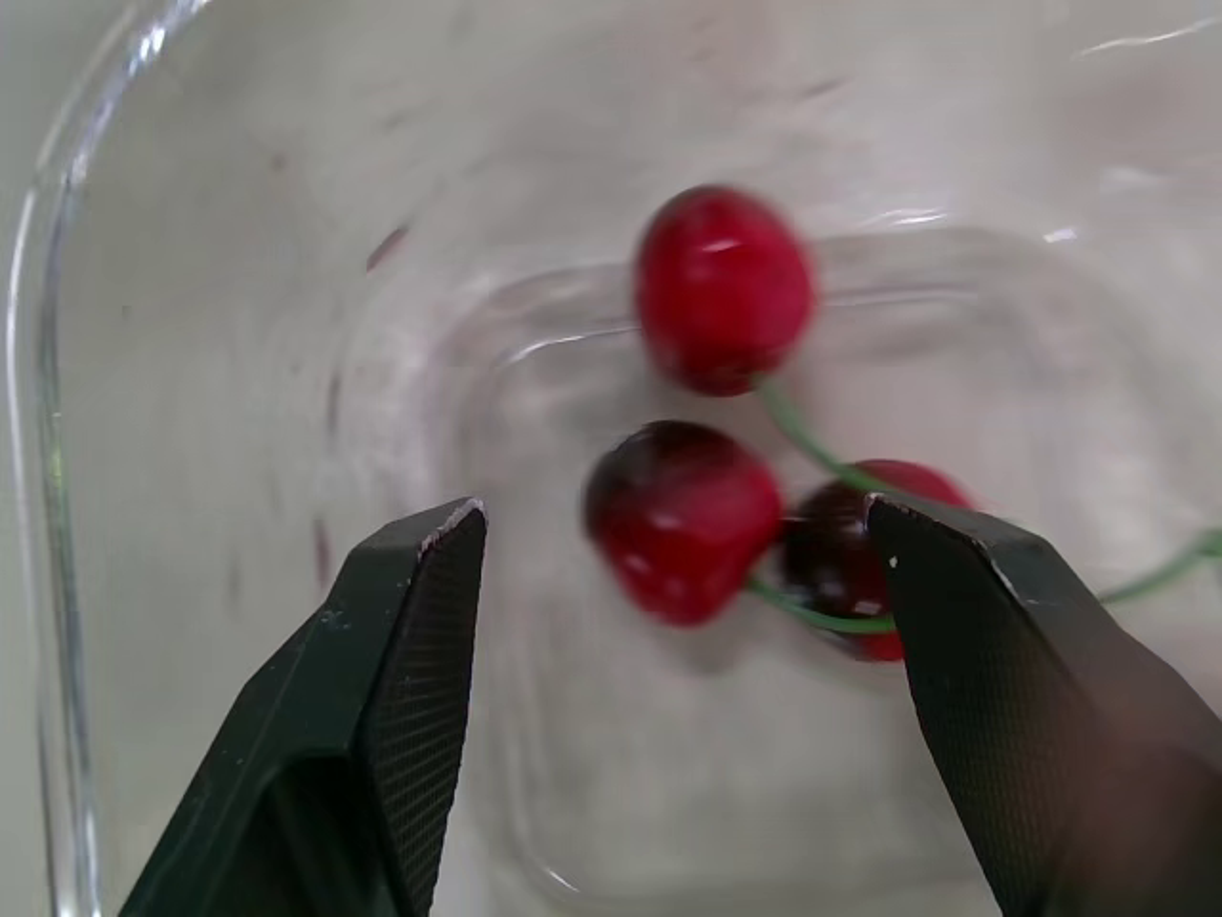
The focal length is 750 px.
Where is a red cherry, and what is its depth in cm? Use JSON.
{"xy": [722, 272], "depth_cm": 11.2}
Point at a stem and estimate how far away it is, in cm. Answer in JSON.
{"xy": [842, 625], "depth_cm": 11.0}
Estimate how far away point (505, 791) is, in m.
0.128
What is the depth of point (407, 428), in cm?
13.6
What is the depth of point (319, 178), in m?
0.134
